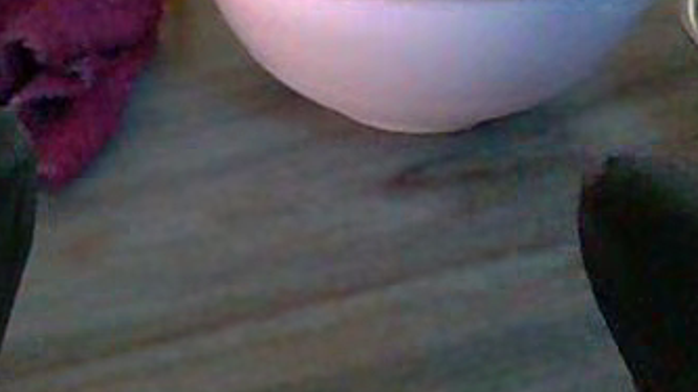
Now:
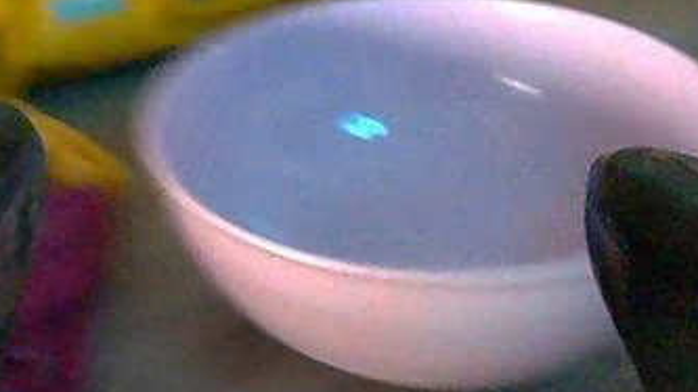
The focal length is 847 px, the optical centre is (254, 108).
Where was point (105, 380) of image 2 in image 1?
[142, 110]
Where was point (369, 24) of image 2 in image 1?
out of view
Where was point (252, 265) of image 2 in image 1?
out of view
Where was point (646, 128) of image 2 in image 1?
out of view
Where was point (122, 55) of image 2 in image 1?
out of view
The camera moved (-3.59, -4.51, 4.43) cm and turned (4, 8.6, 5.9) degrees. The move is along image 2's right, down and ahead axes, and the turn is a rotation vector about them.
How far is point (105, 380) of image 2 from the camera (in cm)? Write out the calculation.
In image 1: (142, 110)
Lens distortion: small
Without the rotation = (142, 110) rotated by (-4, -8.6, -5.9) degrees = (13, 189)
Shift in y = 189 − 380 = -191 px
Pixels from centre = 189 − 108 = 81 px
Depth = (focal length × move down − pixels from centre × move ahead) / shift = (847 × (-4.51) − 81 × 4.43) / (-191) = (-3819.97 − 358.83) / (-191) = -4178.8 / (-191) = 21.9 cm
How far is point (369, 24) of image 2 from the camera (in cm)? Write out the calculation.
In image 1: out of view, so can't triangulate
Estimated depth ≈ 26.5 cm
